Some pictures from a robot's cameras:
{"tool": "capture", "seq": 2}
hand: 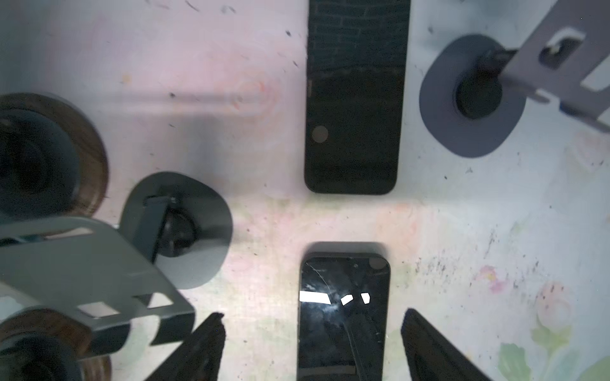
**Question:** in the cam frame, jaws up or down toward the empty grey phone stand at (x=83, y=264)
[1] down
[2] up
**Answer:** 2

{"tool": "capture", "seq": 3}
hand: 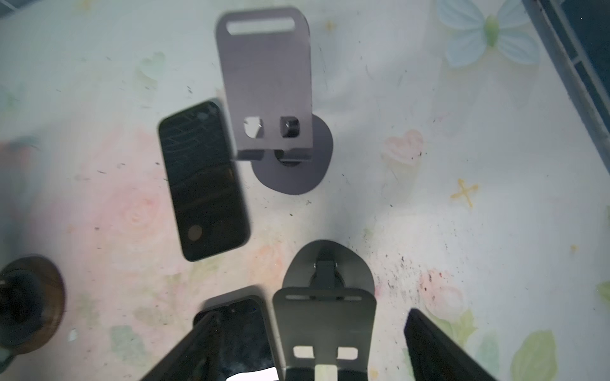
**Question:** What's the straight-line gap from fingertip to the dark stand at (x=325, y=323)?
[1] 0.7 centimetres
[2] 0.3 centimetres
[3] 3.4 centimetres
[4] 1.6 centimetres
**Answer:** 3

